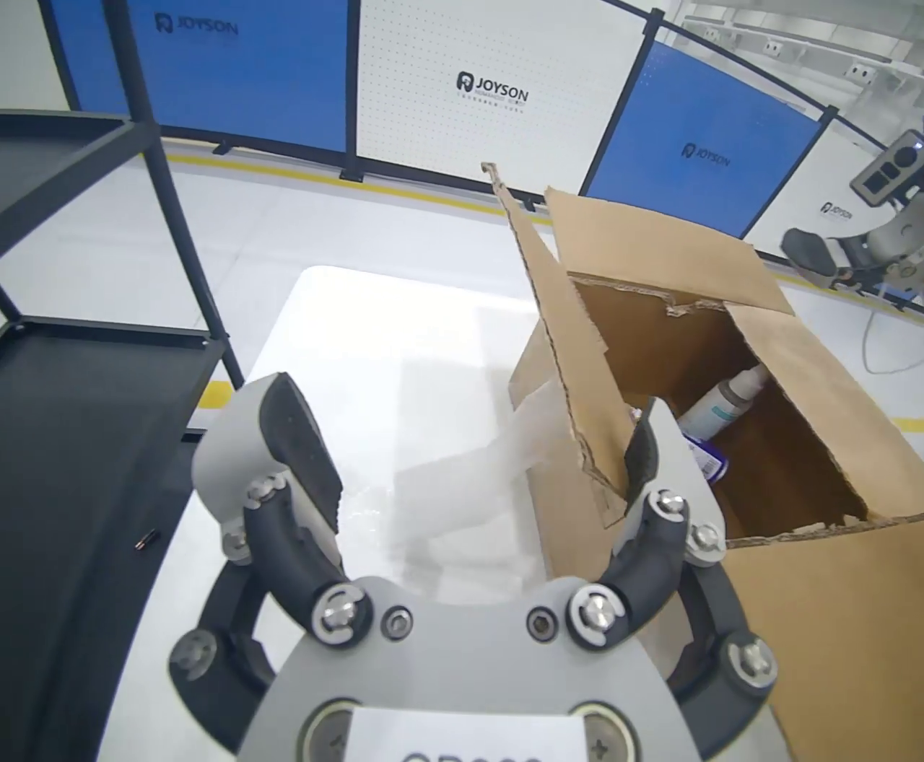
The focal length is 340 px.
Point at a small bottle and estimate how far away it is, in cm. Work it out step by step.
Pixel: (730, 397)
Opposite edges: (714, 387), (737, 416)
Apparent size = √((737 - 714)² + (416 - 387)²) = 37 px
True size ≈ 3.8 cm
Distance = focal length × true size / apparent size = 340 × 3.8 / 37 = 34.9 cm
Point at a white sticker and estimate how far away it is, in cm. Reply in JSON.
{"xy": [380, 734], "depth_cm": 4.4}
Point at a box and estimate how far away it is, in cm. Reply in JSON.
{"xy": [650, 302], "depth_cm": 34.0}
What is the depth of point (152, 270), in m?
1.20
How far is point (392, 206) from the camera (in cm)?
202.2
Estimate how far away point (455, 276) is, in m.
1.70
